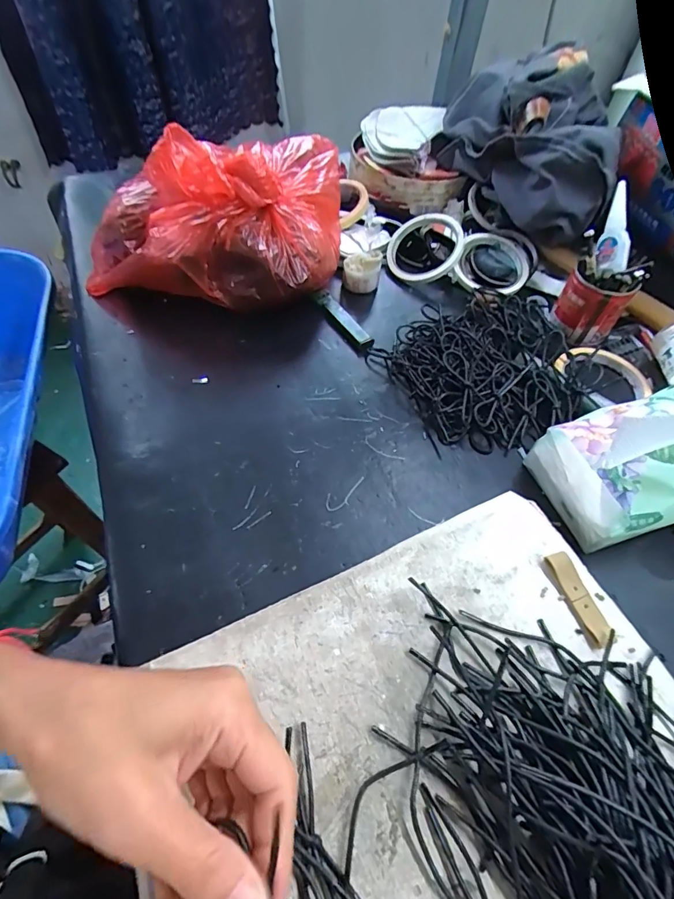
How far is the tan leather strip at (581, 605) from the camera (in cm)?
28.9
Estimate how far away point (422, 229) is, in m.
0.520
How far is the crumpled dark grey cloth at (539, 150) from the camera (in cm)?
52.1
